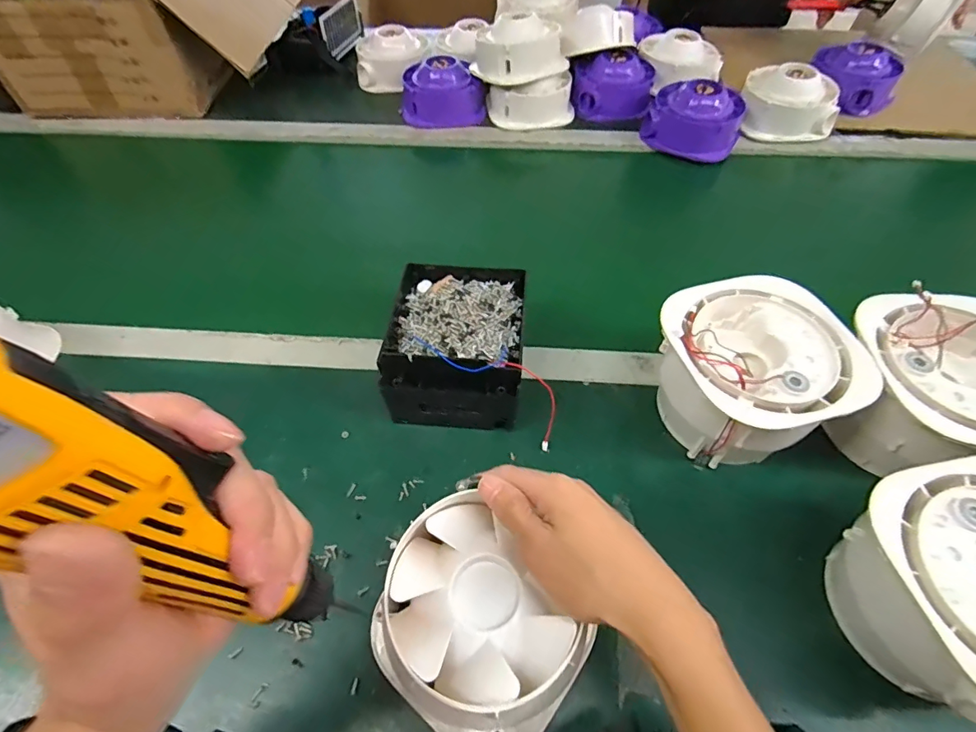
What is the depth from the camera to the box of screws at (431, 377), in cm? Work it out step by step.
Edges: (450, 265), (450, 427)
Real size parallel to the image plane ≈ 15.3 cm
Size in the image = 427 - 265 = 162 px
Focal length ≈ 470 px
Depth = focal length · real size / size in the image = 470 · 15.3 / 162 = 44.4 cm
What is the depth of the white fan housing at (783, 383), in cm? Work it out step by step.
Edges: (659, 374), (882, 375)
Real size parallel to the image plane ≈ 19.1 cm
Size in the image = √((882 - 659)² + (375 - 374)²) = 223 px
Depth = focal length · real size / size in the image = 470 · 19.1 / 223 = 40.3 cm
